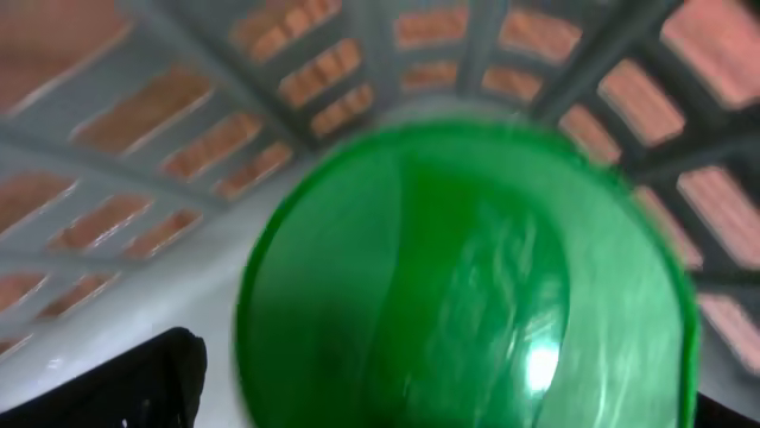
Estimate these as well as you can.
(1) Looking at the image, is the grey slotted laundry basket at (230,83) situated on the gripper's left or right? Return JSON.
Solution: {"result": "left"}
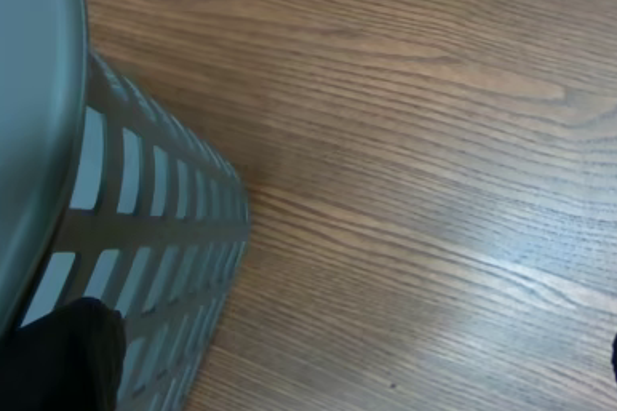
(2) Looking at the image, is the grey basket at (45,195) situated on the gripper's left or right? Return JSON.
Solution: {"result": "left"}
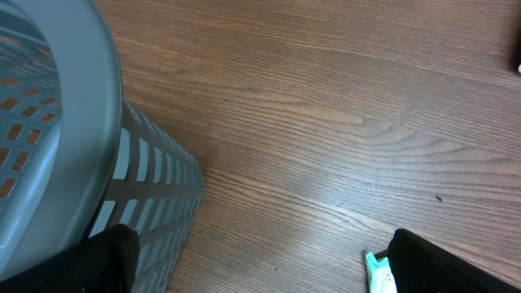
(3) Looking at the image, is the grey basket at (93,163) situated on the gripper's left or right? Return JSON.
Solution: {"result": "left"}
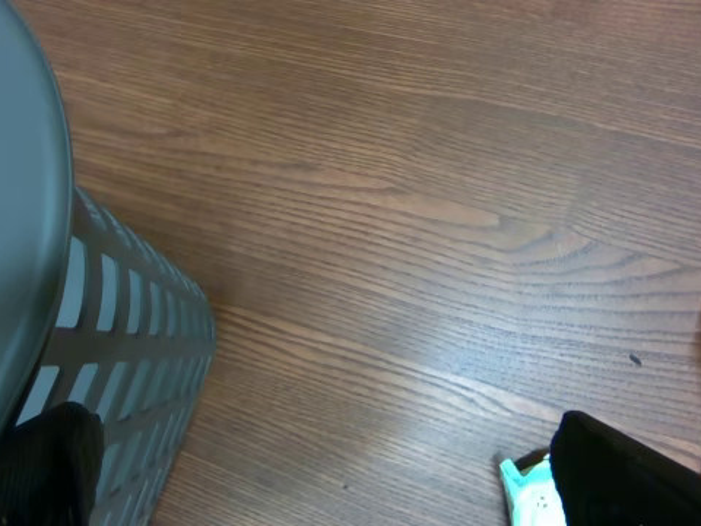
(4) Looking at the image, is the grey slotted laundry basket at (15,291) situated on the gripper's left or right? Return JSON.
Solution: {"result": "left"}
